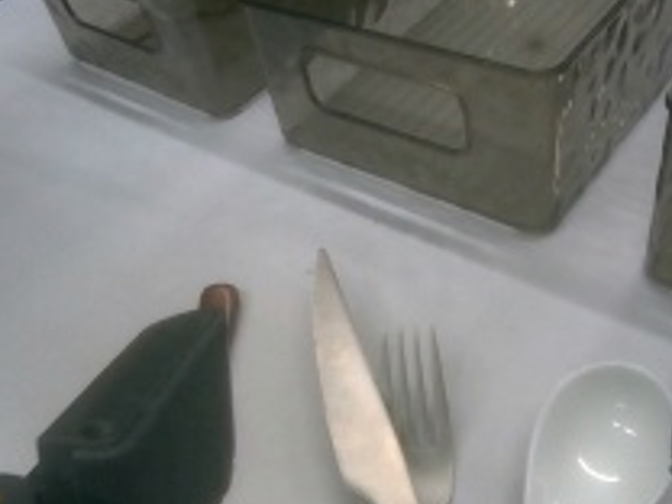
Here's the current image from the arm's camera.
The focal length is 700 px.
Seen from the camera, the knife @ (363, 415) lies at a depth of 8.8 in.
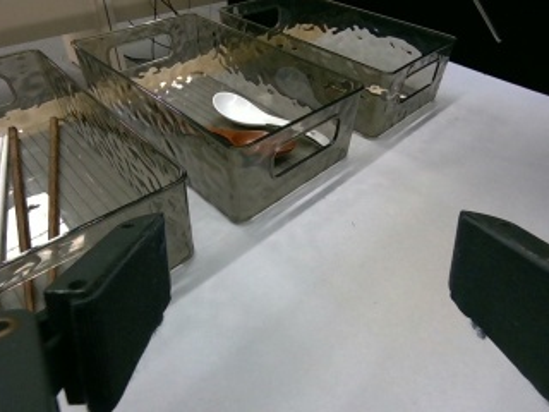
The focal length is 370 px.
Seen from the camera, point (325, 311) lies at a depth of 9.9 in.
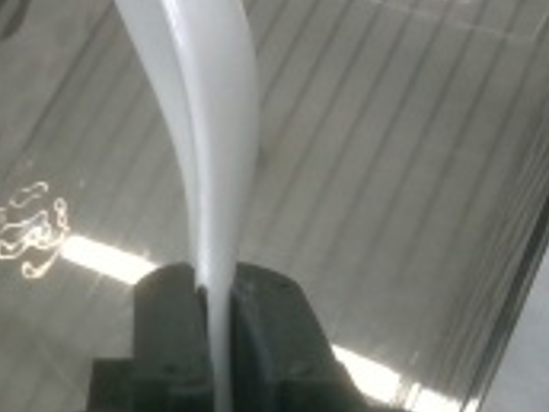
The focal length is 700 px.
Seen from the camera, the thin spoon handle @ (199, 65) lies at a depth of 3.7 in.
